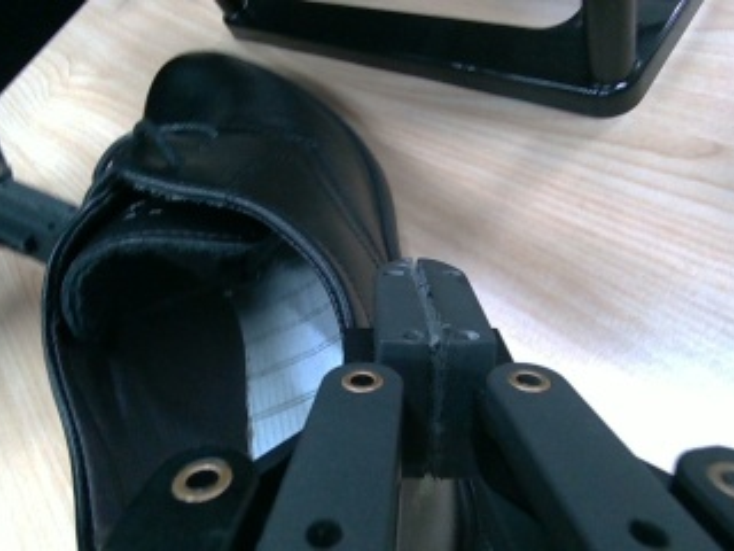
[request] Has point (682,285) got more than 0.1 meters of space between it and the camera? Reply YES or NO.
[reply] YES
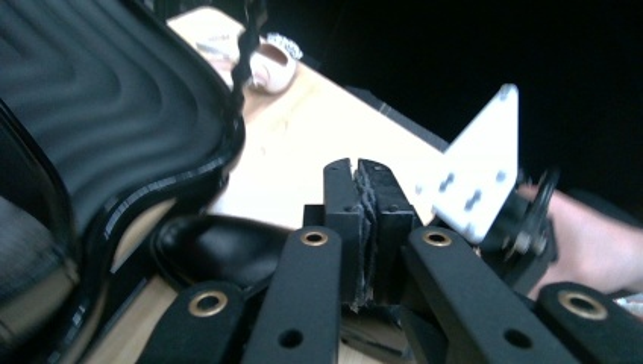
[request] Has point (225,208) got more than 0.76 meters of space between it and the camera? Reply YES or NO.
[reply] NO
